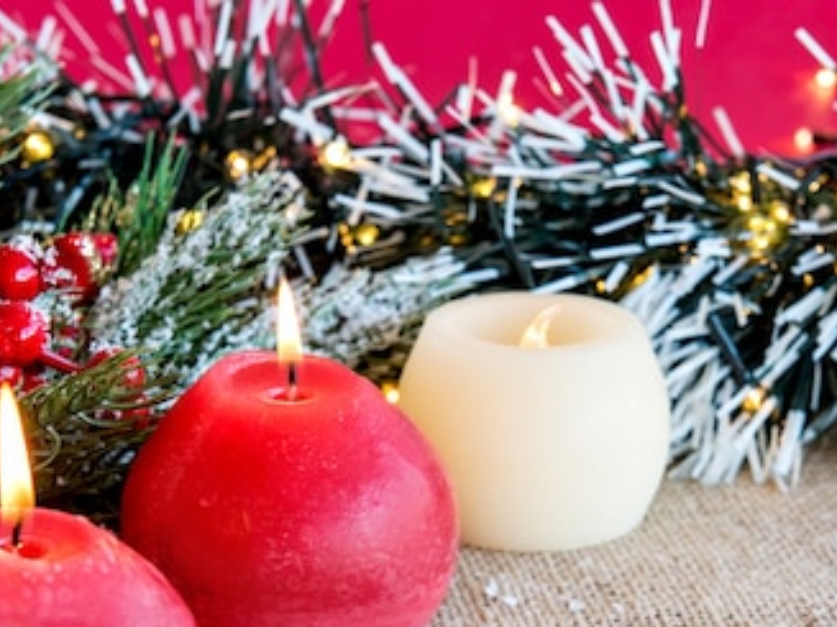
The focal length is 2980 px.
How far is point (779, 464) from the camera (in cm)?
74.5
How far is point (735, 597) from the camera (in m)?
0.681
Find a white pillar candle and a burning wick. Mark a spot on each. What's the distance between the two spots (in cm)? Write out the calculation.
White pillar candle: pixel (541, 418), depth ≈ 68.4 cm
Burning wick: pixel (14, 467), depth ≈ 55.0 cm
Offset in the image plane ≈ 9.8 cm
Depth offset = 68.4 − 55.0 = 13.4 cm
Distance = √(offset in the image plane² + depth offset²) = √(9.8² + 13.4²) = 16.6 cm
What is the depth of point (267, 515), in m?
0.606
